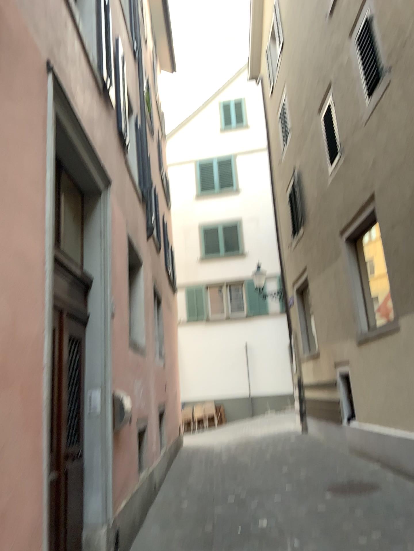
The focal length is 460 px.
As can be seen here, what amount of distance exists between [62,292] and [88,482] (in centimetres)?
145

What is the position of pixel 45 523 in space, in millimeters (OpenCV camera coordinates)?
(-807, 1239, 2297)

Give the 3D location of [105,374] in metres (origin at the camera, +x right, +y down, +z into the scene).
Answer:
(-0.86, 0.85, 3.92)

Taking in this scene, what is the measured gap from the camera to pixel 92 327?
155 inches

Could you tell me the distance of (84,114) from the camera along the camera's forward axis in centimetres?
371

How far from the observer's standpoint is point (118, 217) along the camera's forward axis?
4.91m

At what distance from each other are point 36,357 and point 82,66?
2.61 m

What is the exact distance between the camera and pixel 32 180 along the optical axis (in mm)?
2490

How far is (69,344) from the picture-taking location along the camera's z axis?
3.54 meters

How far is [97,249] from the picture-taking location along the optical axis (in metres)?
4.27

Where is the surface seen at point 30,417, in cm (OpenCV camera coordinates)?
(-85, 69, 221)

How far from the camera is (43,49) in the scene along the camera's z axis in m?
2.83

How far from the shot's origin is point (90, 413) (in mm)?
3664

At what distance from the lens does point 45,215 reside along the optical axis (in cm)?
262

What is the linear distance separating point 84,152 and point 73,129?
0.29 metres
